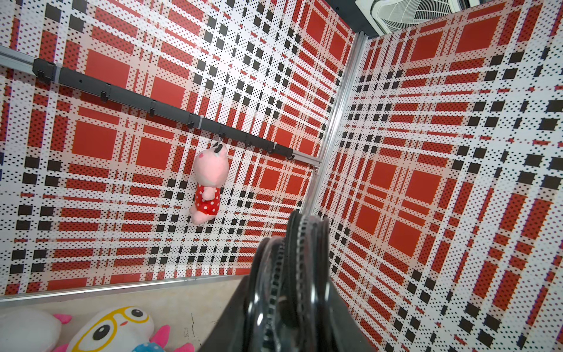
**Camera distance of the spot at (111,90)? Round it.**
41 cm.

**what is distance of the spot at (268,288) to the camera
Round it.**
7 cm.

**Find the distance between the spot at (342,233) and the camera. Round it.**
70 cm.

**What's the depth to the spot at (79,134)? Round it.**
43 cm.

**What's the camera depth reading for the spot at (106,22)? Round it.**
40 cm.

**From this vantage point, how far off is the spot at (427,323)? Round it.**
48 cm.

